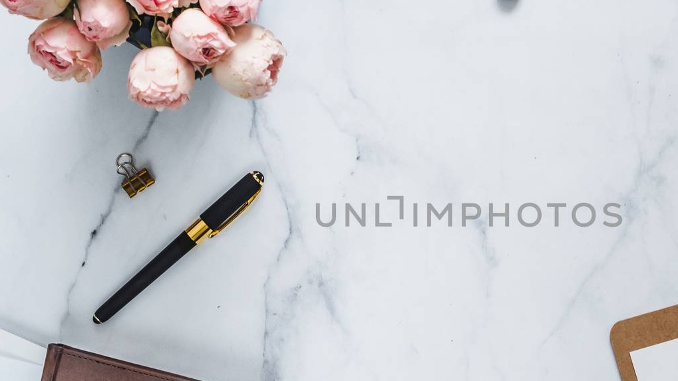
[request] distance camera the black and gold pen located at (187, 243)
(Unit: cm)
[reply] 67.3
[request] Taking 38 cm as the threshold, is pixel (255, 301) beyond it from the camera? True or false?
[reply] true
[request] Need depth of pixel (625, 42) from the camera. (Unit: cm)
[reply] 70.0
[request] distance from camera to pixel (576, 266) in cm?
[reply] 70.0
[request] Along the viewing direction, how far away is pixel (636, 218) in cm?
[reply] 70.2
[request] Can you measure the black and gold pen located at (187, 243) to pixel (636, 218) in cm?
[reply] 29.8
